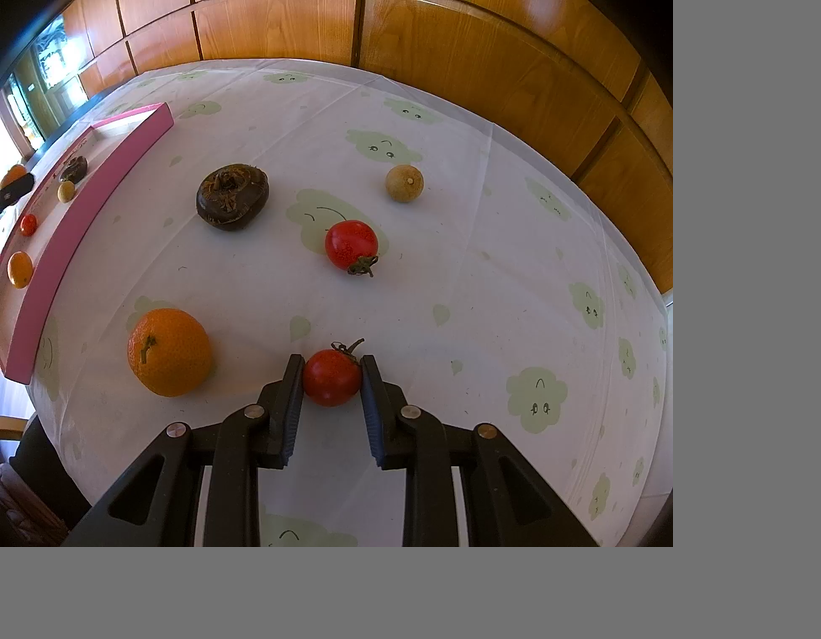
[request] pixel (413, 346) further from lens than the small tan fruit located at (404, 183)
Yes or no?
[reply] No
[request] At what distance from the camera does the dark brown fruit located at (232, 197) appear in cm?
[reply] I'd estimate 13.3 centimeters.
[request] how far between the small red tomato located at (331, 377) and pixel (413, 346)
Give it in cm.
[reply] Estimated: 5.0 centimeters.
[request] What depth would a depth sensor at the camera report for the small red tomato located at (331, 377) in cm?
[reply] About 10.3 centimeters from the camera.
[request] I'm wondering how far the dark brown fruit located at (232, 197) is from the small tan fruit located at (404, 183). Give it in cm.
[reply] Roughly 10.6 centimeters in a straight line.
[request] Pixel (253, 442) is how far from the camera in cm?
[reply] I'd say 6.7 centimeters.
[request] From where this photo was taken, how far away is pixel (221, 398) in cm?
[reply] The camera is 11.2 centimeters from pixel (221, 398).
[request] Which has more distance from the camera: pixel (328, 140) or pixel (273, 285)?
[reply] The more distant is pixel (328, 140).
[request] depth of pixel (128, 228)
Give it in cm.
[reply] About 14.6 centimeters from the camera.
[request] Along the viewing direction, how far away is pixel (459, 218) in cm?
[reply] It's 16.5 centimeters away.
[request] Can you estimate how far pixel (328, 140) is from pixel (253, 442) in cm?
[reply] Around 21.3 centimeters.
